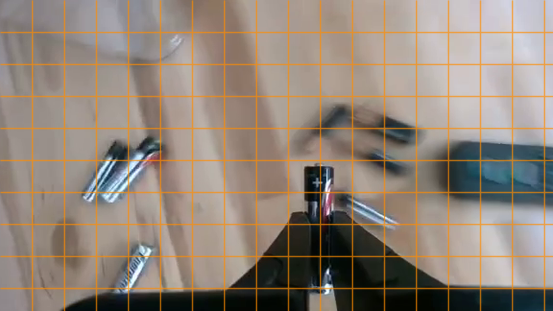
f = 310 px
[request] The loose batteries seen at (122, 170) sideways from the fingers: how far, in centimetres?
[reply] left: 12.6 cm
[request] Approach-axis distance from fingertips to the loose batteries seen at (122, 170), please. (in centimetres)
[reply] approximately 10.3 cm
